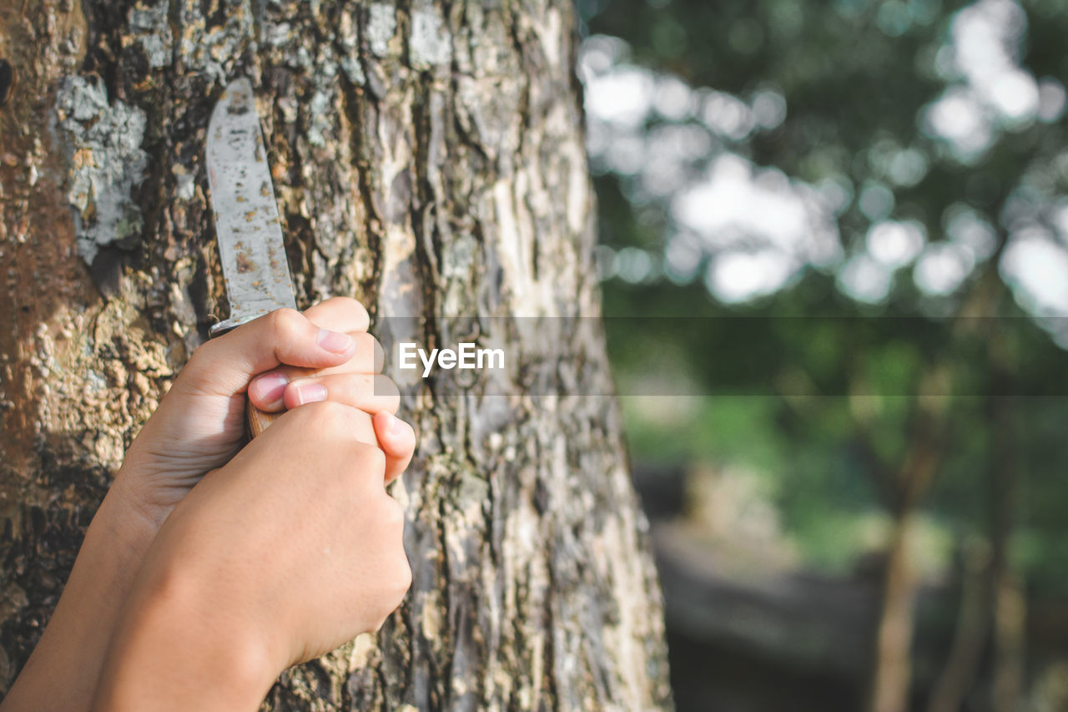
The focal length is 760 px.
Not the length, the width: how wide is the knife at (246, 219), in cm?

around 2.8 cm

